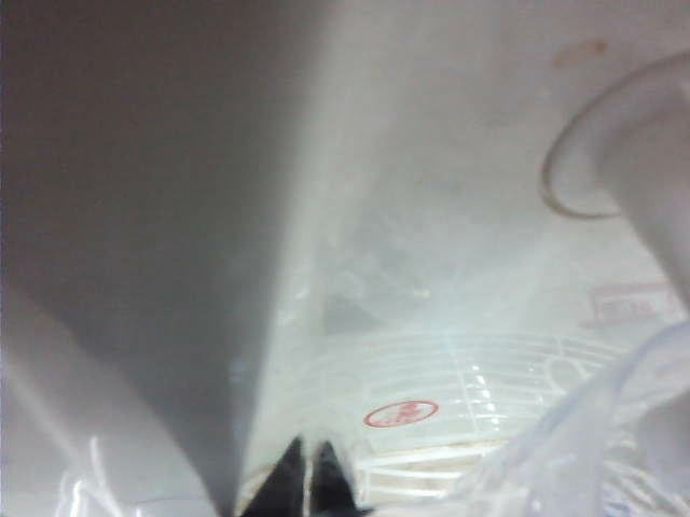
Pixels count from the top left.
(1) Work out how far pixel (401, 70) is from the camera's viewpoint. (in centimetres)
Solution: Its depth is about 14.0 centimetres.
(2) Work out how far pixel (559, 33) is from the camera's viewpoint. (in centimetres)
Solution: Its depth is about 14.1 centimetres.
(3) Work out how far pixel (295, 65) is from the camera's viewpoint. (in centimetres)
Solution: Its depth is about 13.5 centimetres.
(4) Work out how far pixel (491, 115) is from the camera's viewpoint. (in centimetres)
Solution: Its depth is about 15.4 centimetres.
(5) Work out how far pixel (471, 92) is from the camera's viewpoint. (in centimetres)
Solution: Its depth is about 14.7 centimetres.
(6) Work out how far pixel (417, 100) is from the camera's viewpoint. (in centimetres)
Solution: Its depth is about 14.7 centimetres.
